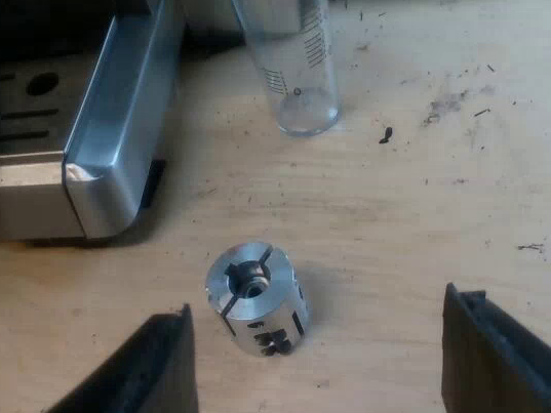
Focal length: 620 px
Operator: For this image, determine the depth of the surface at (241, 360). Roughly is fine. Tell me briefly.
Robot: 0.30m.
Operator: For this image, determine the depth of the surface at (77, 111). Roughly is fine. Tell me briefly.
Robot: 0.34m.
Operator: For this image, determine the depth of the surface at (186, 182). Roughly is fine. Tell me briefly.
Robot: 0.38m.
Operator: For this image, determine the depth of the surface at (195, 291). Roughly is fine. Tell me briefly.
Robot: 0.33m.
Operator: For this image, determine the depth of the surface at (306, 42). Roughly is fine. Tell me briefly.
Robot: 0.32m.
